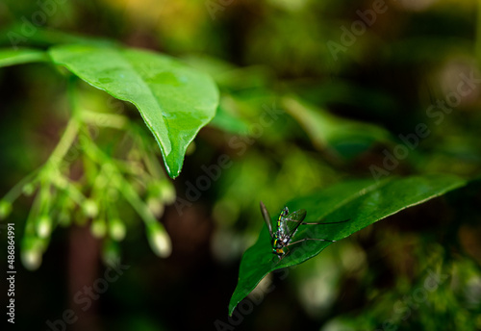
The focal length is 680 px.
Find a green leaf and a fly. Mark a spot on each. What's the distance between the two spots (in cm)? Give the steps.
Green leaf: at (337, 210), depth ≈ 7.3 cm
Fly: at (288, 229), depth ≈ 7.3 cm
Gap across the image ≈ 0.6 cm
Depth gap = 7.3 - 7.3 = 0.0 cm
Straight-line distance = sqrt(gap across the image^2 + depth gap^2) = sqrt(0.6^2 + 0.0^2) = 0.6 cm
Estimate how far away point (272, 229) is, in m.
0.073
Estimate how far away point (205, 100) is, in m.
0.068
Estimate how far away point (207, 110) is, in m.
0.066
